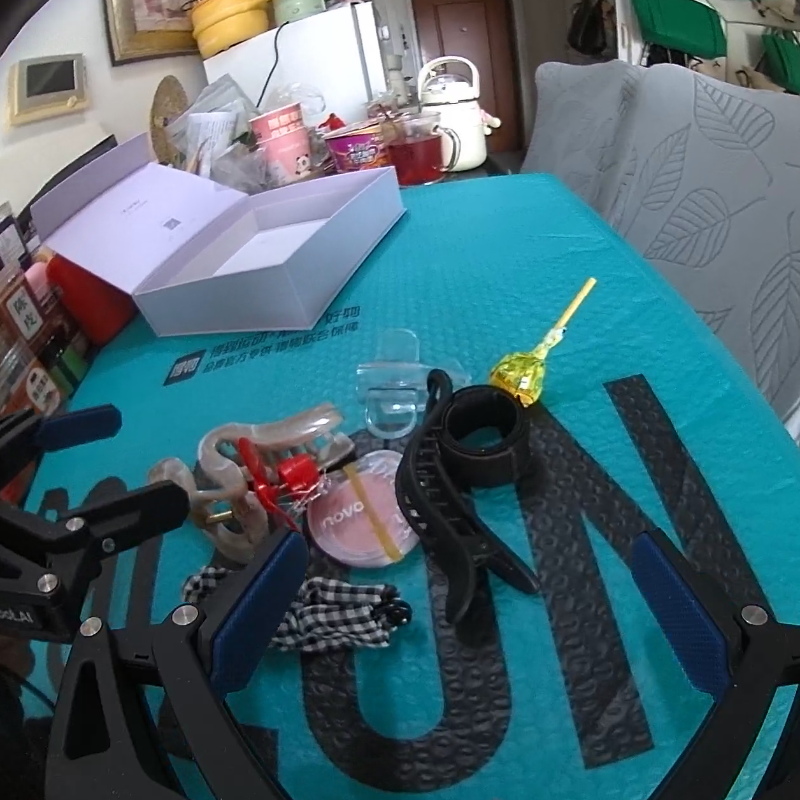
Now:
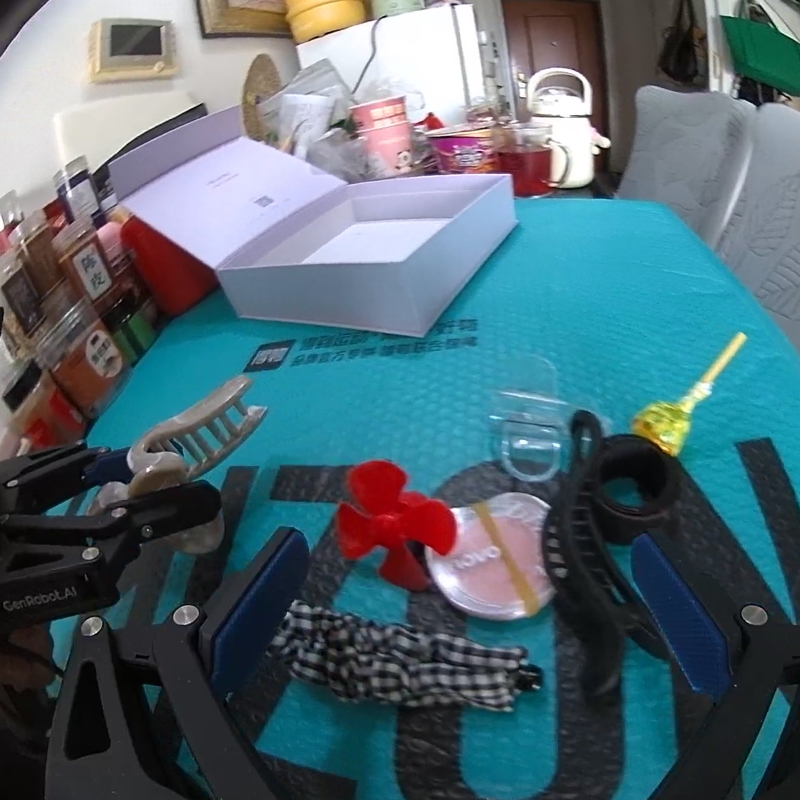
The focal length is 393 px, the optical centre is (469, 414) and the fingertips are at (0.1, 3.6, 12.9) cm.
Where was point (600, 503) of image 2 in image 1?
[447, 447]
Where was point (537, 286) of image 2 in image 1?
[418, 268]
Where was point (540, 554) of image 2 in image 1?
[396, 502]
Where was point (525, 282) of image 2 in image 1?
[406, 265]
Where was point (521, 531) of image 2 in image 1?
[382, 484]
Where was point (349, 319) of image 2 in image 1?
[247, 323]
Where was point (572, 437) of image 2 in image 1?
[428, 396]
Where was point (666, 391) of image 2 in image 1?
[533, 344]
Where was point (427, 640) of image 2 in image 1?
[306, 584]
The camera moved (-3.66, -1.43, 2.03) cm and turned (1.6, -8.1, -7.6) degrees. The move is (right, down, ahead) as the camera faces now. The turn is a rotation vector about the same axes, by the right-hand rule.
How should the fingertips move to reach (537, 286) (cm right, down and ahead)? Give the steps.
Match in image 1: (418, 268)
Lens distortion: too large to triangulate
Depth ≈ 29.1 cm
Right of the camera ≈ 5.3 cm
Down from the camera ≈ -9.9 cm
From the fingertips = (right, down, depth) − fingertips = (5.3, -9.9, 29.1) − (0.1, 3.6, 12.9) = (5.2, -13.5, 16.2) cm
Between the fingers? no
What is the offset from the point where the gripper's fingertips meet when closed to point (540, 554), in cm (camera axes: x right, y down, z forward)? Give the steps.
Match in image 1: (396, 502)
Lens distortion: small
With the camera's turn undone = (396, 502) rotated by (-1.6, 8.1, 7.6) degrees = (440, 505)
Shift in x = 440 − 540 = -100 px
Pixels from centre = 440 − 469 = -29 px
Depth = (focal length × move right − pixels from centre × move ahead) / shift = (393 × (-3.66) − (-29) × 2.03) / (-100) = (-1438.38 − (-58.87)) / (-100) = -1379.51 / (-100) = 13.8 cm
Right of the camera ≈ 2.6 cm
Down from the camera ≈ 5.2 cm
From the fingertips = (right, down, depth) − fingertips = (2.6, 5.2, 13.8) − (0.1, 3.6, 12.9) = (2.5, 1.6, 0.9) cm
Between the fingers? maybe
